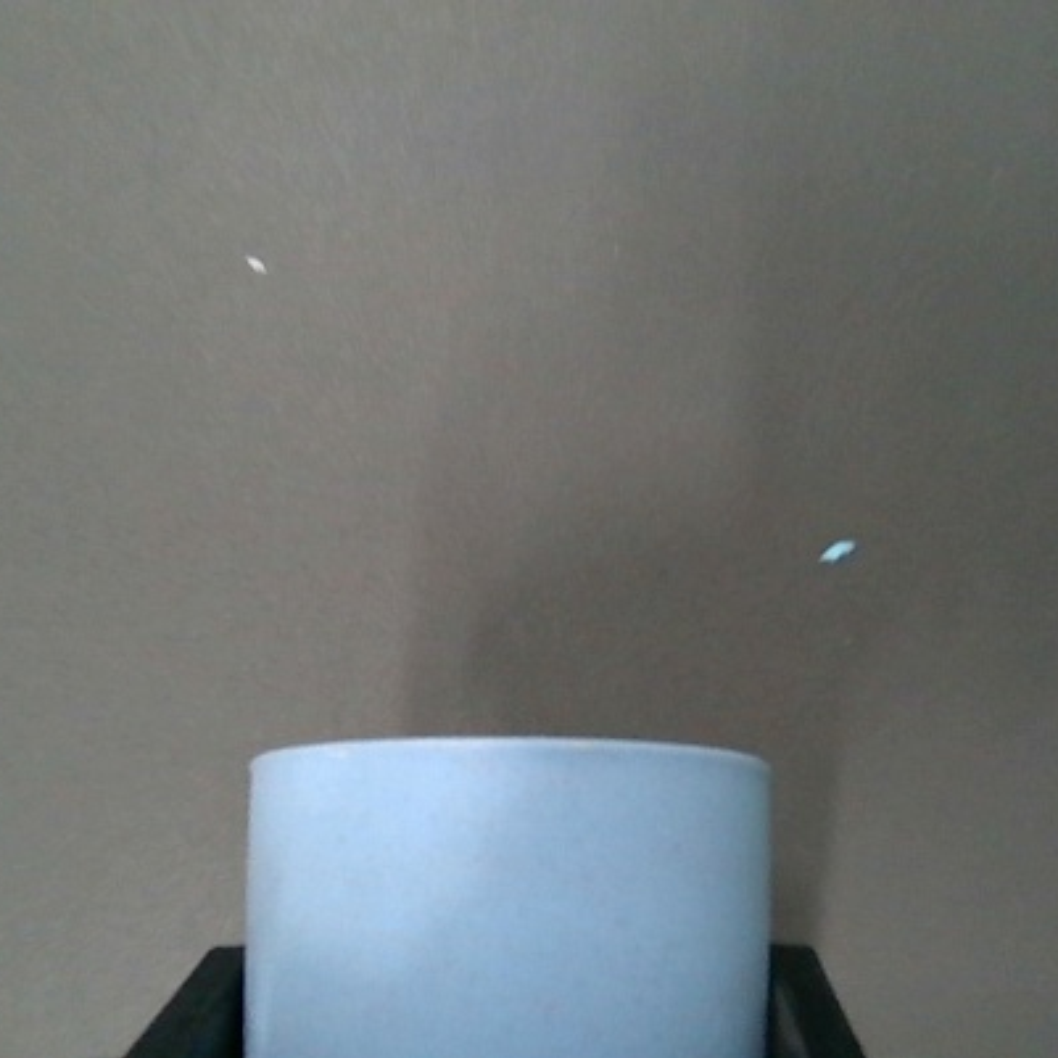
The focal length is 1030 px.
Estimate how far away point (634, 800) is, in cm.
11.6
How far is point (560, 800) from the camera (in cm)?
11.3
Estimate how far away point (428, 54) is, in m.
0.238
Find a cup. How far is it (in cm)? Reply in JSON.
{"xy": [507, 935], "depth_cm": 11.1}
